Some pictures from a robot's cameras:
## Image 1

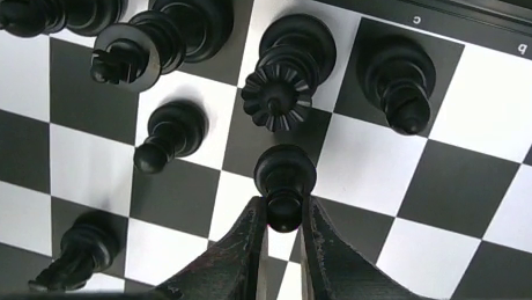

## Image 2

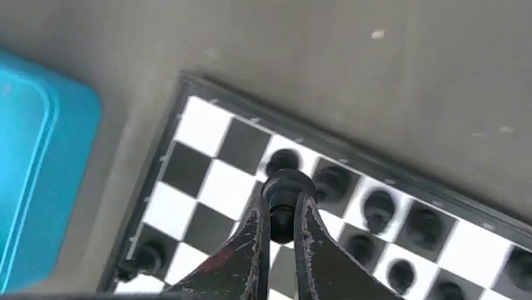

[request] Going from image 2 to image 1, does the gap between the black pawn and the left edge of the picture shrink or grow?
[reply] shrink
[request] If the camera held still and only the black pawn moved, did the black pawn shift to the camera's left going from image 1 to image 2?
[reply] no
